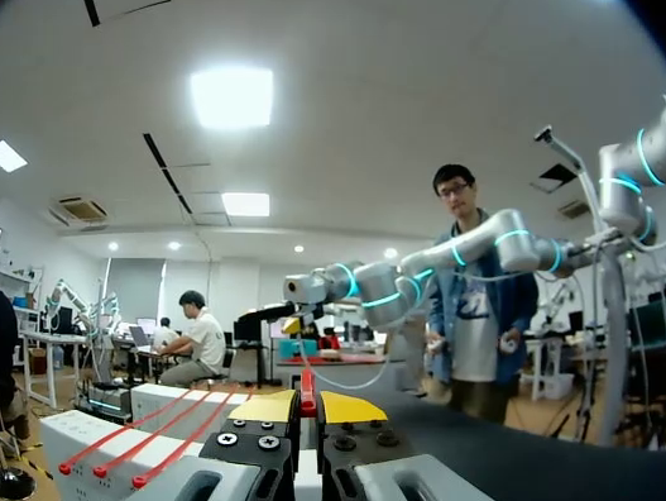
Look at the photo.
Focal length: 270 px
Prompt: For the surface at [441, 458] and the surface at [446, 130], which is farther from the camera?
Response: the surface at [446, 130]

Prompt: For the surface at [274, 158] and the surface at [187, 230], which is farther from the camera?
Response: the surface at [187, 230]

Prompt: For the surface at [357, 147] and the surface at [158, 291], which is farther from the camera?
Response: the surface at [158, 291]

Prompt: I need the actual distance from the surface at [274, 158] to the surface at [488, 208], not the on-screen one. Give it in m.
Response: 3.06 meters

